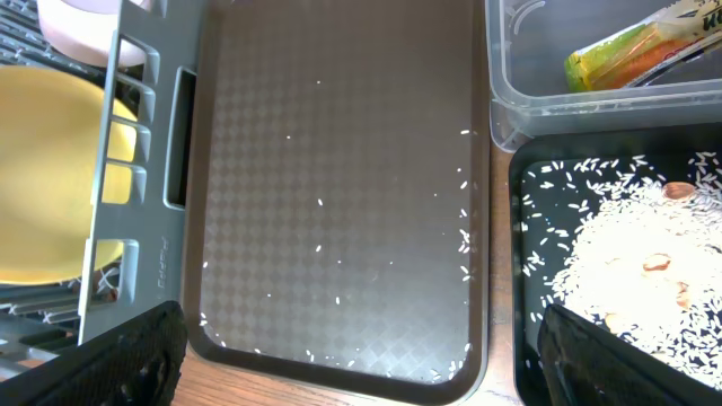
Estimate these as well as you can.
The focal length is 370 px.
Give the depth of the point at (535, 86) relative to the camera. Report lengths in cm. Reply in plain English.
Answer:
About 28.3 centimetres from the camera.
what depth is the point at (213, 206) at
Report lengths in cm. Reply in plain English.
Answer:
Depth: 38.6 centimetres.
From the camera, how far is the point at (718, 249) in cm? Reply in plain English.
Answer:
Roughly 23.3 centimetres.
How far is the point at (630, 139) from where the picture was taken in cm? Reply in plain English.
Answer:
The depth is 24.8 centimetres.
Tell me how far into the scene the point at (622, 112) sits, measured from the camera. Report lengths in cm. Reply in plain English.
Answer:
The camera is 20.1 centimetres from the point at (622, 112).
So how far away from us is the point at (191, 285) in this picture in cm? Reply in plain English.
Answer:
Around 38.3 centimetres.
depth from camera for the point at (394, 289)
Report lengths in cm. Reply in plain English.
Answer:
30.8 centimetres.
